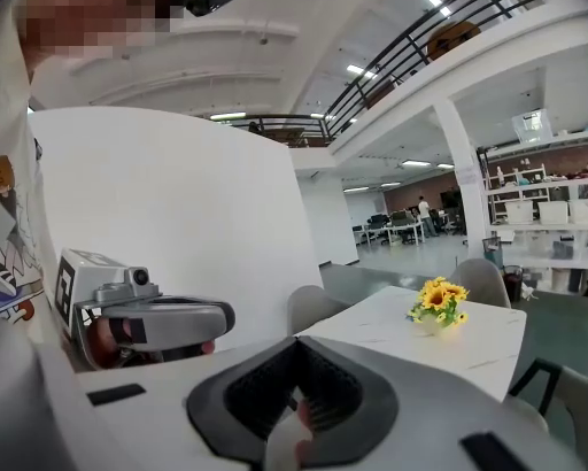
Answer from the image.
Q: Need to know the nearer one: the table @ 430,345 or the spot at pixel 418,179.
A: The table @ 430,345
